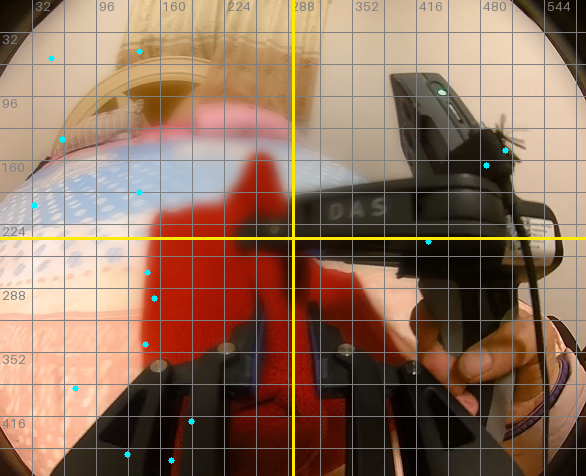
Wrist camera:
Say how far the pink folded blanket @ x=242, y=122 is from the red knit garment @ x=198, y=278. Going straight from the pink folded blanket @ x=242, y=122 to the red knit garment @ x=198, y=278 covers 108.5 cm.
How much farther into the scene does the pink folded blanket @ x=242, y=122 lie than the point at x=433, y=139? Depth-wise, the pink folded blanket @ x=242, y=122 exceeds the point at x=433, y=139 by 92.2 cm.
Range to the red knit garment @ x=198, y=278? The distance between the lens and the red knit garment @ x=198, y=278 is 13.4 cm.
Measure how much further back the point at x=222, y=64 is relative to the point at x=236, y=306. The camera's distance to the point at x=222, y=64 is greater than its distance to the point at x=236, y=306 by 92.2 cm.
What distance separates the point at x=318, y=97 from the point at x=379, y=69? The estimated distance from the point at x=379, y=69 to the point at x=318, y=97 is 59.0 cm.
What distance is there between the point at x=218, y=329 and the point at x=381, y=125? In the real scene, the point at x=218, y=329 and the point at x=381, y=125 are separated by 184.2 cm, point to point.
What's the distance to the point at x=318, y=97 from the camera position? The distance between the lens and the point at x=318, y=97 is 147.5 cm.
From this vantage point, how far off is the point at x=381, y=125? The point at x=381, y=125 appears at a camera distance of 144.2 cm.
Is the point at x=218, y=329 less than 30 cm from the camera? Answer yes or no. Yes.
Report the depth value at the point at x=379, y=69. The distance from the camera to the point at x=379, y=69 is 124.2 cm.
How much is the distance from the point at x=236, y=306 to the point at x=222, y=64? The point at x=222, y=64 lies at a distance from the point at x=236, y=306 of about 158.4 cm.
